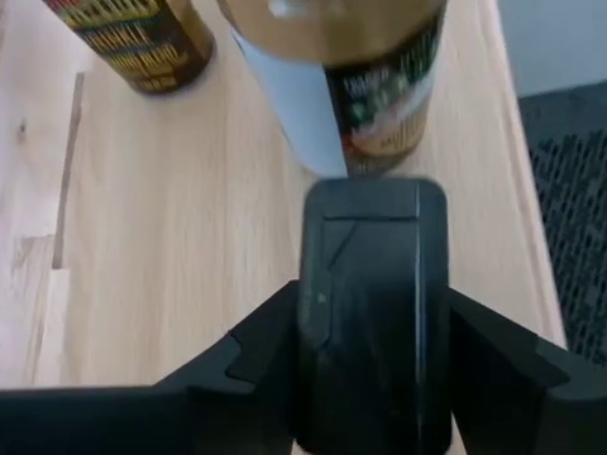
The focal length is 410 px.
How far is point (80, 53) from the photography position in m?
0.424

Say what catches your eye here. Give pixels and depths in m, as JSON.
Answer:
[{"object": "tan-lidded jar", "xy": [354, 76], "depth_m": 0.098}, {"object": "dark square tin", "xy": [374, 253], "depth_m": 0.082}]

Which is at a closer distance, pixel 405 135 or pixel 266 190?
pixel 405 135

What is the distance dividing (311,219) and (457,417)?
0.173 feet

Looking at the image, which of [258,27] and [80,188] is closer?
[258,27]

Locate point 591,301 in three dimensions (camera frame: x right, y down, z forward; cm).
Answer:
(31.9, 8.2, 43.0)

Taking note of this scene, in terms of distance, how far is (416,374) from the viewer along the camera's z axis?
73mm

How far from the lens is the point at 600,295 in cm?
43.0

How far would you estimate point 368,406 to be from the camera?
73mm

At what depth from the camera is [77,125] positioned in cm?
40.0

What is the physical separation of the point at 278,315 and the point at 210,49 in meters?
0.165

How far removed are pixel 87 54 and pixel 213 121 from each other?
0.307 m

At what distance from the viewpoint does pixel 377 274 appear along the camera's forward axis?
3.14 inches

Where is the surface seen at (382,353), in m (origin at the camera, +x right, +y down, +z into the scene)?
(0.015, 0.023, 0.075)

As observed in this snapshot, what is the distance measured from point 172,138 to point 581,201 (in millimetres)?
469

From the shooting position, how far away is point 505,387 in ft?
0.219

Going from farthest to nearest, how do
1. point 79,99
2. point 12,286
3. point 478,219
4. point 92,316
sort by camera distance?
point 79,99
point 12,286
point 92,316
point 478,219

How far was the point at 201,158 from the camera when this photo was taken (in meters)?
0.193
